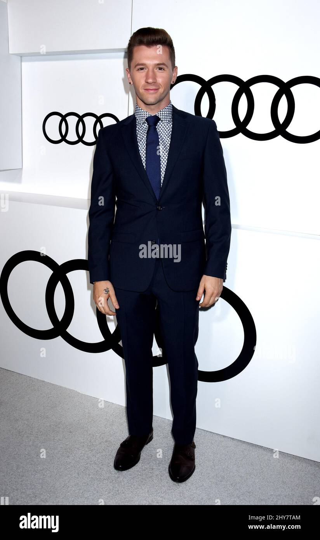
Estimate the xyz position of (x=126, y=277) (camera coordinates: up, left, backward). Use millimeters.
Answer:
(-34, 140, -1819)

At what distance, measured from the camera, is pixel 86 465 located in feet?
6.74

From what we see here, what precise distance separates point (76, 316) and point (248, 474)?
1279 mm

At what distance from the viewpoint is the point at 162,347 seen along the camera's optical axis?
2363 millimetres

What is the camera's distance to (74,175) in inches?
109

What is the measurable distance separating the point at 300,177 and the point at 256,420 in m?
1.25

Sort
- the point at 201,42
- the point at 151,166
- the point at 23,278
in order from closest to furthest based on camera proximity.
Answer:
the point at 151,166 < the point at 201,42 < the point at 23,278

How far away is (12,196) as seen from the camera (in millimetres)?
2771

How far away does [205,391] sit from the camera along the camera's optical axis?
2.33 metres

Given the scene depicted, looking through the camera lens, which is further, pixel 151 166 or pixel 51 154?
pixel 51 154

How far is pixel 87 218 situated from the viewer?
7.96ft

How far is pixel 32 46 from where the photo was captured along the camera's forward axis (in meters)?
2.54

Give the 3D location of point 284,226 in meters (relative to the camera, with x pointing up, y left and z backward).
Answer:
(0.22, -0.62, -2.16)

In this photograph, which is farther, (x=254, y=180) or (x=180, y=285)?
(x=254, y=180)

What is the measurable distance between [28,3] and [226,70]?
1276mm

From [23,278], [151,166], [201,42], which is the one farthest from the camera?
[23,278]

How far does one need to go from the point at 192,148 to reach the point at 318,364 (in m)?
1.19

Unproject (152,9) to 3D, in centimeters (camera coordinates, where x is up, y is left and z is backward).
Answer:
(129, 4, -215)

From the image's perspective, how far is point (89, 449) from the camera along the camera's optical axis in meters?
2.17

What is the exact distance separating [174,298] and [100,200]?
1.72ft

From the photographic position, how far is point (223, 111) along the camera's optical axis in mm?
2131

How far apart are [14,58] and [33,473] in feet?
7.87
